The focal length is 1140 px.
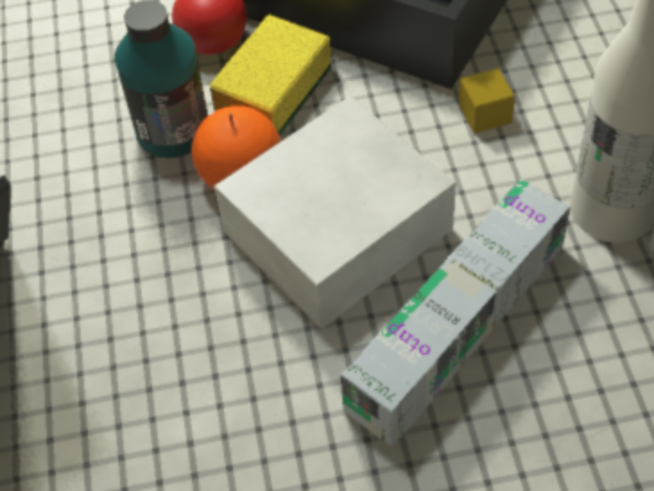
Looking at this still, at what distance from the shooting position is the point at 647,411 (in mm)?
720

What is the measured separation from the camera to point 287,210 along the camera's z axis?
757 mm

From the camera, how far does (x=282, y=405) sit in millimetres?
736

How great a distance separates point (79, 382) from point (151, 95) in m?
0.205

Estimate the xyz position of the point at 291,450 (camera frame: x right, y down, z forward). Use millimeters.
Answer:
(-22, 127, 718)

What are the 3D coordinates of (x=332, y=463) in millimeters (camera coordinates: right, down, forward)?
(3, 134, 712)

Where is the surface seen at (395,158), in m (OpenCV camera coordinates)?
(0.047, -0.060, 0.778)

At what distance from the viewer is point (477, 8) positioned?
2.842 feet

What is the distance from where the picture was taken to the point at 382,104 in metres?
0.879

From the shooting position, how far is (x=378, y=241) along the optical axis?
0.741 meters

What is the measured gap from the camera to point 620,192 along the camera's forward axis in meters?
0.749

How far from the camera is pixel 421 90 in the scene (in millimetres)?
886

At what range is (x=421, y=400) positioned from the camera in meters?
0.713
